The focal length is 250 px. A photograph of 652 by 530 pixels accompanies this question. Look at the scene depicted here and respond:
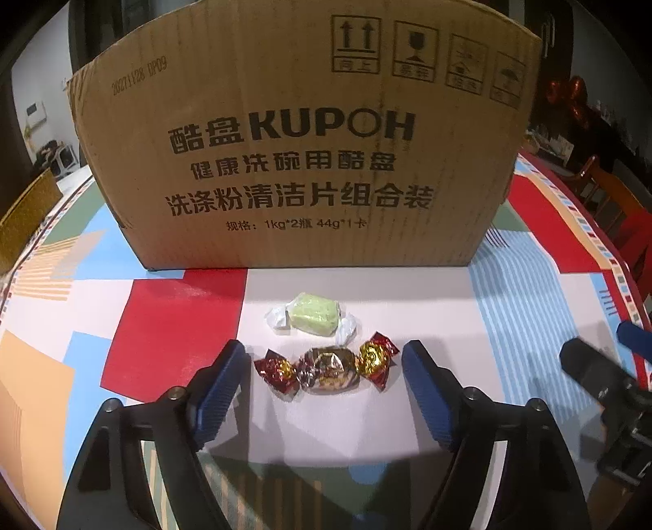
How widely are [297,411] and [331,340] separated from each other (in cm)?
4.1

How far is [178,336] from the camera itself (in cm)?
12.7

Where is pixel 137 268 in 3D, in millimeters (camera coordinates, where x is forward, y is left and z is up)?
(160, 148, 7)

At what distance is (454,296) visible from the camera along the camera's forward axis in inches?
5.49

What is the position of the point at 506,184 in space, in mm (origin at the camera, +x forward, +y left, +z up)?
(97, -94, 47)

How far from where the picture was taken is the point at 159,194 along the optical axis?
0.104m

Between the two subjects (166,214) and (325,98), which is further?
(166,214)

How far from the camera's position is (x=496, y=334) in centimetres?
12.1

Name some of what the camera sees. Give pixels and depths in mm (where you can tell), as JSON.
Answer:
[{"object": "red-and-gold foil candy", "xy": [328, 368], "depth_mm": 100}, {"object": "clear wrapper", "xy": [313, 315]}, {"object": "cardboard box", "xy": [294, 135], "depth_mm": 87}]

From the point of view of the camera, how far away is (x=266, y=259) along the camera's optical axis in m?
0.146

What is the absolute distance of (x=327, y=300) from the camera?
13.1 centimetres

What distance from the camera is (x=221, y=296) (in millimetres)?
144

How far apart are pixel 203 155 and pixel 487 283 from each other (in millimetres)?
182

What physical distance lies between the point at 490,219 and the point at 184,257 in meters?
0.186

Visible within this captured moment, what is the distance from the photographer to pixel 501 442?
8.2 centimetres

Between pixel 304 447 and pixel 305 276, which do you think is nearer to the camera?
pixel 304 447

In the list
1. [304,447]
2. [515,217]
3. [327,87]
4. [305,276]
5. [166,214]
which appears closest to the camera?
[327,87]

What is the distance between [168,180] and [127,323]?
0.338ft
